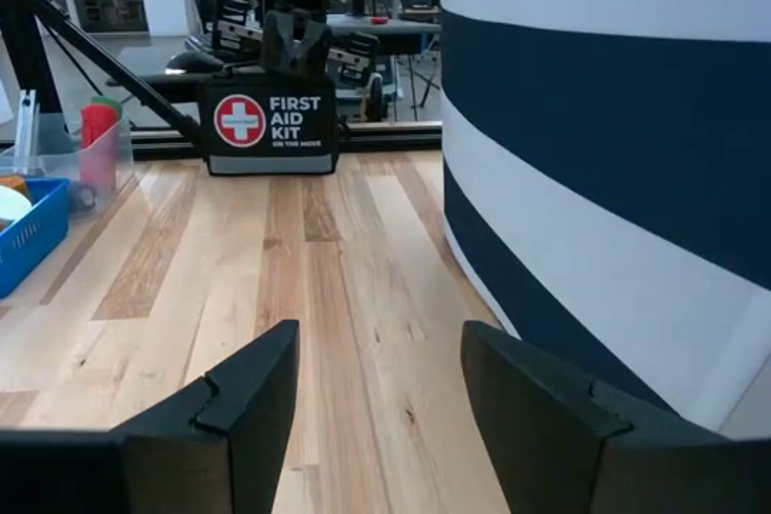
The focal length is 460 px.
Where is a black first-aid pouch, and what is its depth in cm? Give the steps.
Position in the image: (269, 114)
Endpoints: (202, 125), (336, 122)
Size in pixels = sqrt((336 - 202)^2 + (125 - 122)^2) = 134 px
Actual size ≈ 17.5 cm
Distance from the camera = focal length * actual size / size in pixels = 460 * 17.5 / 134 = 60.1 cm
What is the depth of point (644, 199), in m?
0.170
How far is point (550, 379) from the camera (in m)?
0.073
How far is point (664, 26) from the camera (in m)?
0.144
